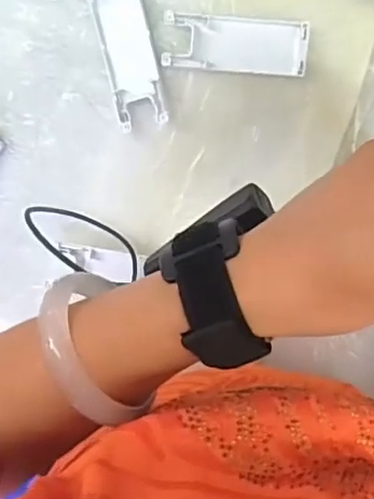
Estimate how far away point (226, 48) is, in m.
0.44
